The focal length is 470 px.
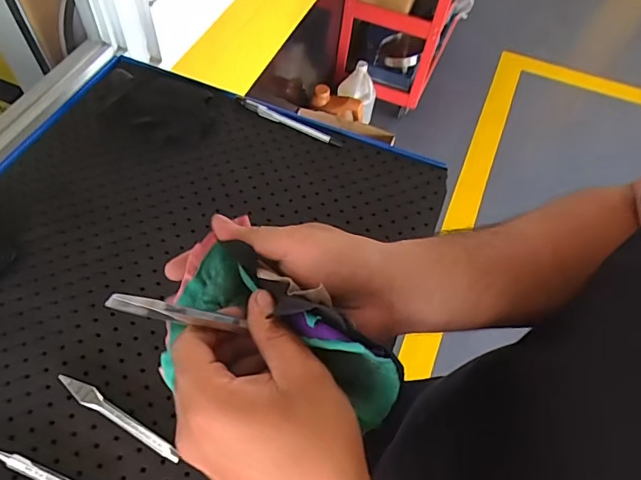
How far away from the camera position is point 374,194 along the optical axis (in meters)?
0.542

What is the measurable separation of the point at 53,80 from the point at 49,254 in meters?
0.385

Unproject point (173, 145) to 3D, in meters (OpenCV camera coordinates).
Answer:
(-0.172, -0.111, 0.544)

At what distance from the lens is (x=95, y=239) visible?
0.480 m

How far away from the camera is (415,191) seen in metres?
0.550

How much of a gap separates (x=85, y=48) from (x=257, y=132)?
0.371 metres

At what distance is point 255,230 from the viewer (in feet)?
1.002

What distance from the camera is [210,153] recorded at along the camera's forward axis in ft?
1.798

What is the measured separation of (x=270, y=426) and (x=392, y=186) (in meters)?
0.380

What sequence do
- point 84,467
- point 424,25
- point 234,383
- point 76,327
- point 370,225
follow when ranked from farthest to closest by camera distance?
point 424,25 > point 370,225 > point 76,327 > point 84,467 > point 234,383

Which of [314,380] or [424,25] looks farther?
[424,25]

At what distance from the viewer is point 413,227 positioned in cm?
52.0

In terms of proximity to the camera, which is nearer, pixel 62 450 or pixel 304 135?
pixel 62 450

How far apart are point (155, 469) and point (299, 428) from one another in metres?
0.216

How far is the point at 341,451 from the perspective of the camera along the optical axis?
229mm

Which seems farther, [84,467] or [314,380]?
[84,467]

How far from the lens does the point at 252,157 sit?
0.553 metres

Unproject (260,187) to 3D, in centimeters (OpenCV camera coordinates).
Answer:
(-6.7, -5.8, 52.2)

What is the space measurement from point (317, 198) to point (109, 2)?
439 mm

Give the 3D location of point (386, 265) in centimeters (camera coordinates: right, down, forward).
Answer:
(4.2, 1.6, 30.4)

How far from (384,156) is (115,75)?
338mm

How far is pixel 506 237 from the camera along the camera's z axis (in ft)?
1.150

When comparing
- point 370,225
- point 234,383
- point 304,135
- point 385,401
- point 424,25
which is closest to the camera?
point 234,383
